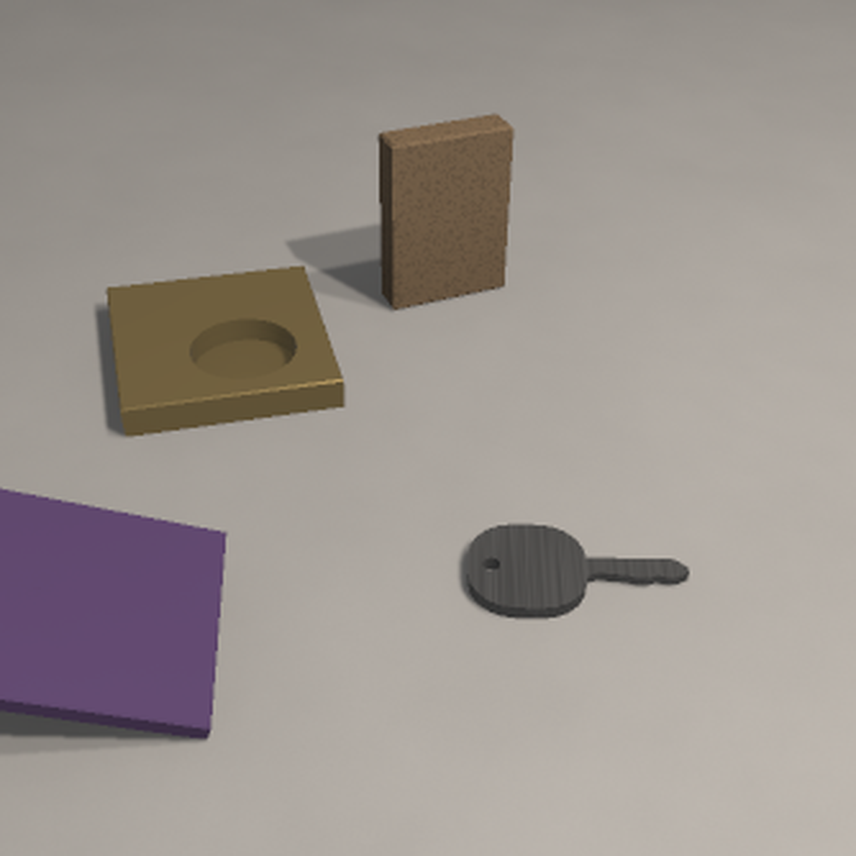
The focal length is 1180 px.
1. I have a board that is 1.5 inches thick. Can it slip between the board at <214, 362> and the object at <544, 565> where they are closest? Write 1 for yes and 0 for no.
1
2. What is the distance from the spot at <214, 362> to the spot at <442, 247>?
2.9 inches
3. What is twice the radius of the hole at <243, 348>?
1.1 inches
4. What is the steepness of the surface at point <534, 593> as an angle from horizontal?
0 degrees
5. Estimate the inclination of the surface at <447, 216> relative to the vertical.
0 degrees
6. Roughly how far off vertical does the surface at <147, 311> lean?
90 degrees
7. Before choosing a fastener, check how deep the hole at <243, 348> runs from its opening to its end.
0.3 inches
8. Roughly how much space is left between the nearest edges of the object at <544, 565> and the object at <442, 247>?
4.0 inches
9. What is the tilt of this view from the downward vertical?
52 degrees
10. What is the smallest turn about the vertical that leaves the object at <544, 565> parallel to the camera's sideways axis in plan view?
1 degree
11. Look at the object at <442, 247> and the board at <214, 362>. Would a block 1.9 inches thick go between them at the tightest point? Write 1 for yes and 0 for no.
0
